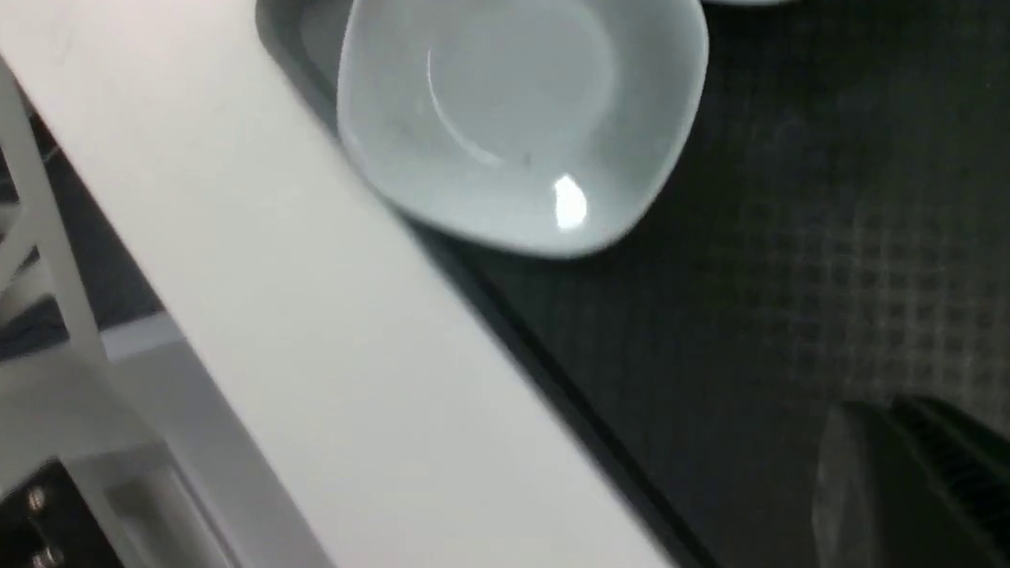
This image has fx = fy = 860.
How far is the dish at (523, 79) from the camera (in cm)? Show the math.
True size ≈ 13.3 cm
Edges: (351, 14), (688, 130)
Size in pixels = √((688 - 351)² + (130 - 14)²) = 356 px
Depth = focal length · true size / size in pixels = 860 · 13.3 / 356 = 32.1 cm
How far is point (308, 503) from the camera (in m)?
0.342
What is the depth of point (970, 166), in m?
0.330
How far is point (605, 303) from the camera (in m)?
0.337
